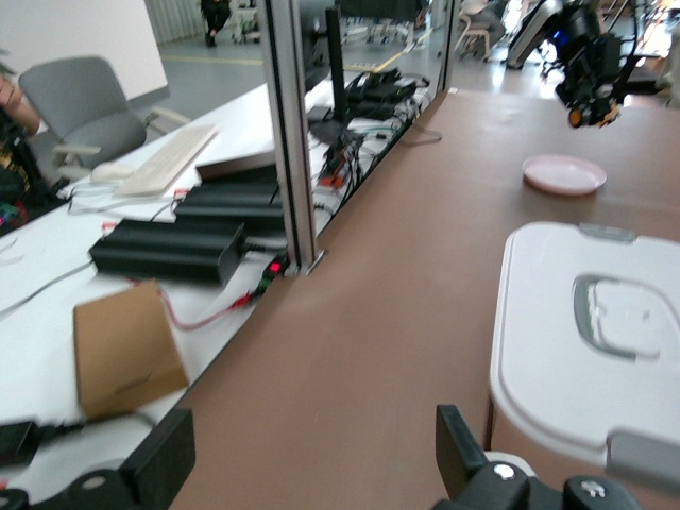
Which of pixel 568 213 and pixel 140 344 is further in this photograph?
pixel 568 213

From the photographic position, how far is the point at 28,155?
123.6 centimetres

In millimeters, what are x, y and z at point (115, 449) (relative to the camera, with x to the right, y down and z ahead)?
(-263, 219, 470)

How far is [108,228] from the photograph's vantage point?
866 millimetres

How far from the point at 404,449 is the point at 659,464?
0.799 feet

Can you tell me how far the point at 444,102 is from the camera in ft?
4.920

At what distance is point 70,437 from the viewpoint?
48.3cm

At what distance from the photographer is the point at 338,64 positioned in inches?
47.88

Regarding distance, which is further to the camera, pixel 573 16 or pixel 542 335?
pixel 573 16

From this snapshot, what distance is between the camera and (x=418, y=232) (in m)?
0.822

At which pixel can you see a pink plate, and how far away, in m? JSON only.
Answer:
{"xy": [564, 174], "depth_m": 0.981}

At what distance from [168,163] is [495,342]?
0.995 meters

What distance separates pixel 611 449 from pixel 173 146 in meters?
1.225

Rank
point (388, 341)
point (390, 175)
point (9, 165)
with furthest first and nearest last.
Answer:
point (9, 165), point (390, 175), point (388, 341)

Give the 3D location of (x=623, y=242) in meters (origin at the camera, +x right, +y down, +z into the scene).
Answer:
(0.347, -0.021, 0.506)

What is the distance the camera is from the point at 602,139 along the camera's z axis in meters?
1.183

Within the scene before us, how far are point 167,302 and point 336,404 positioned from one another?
1.124ft

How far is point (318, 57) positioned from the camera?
123.1cm
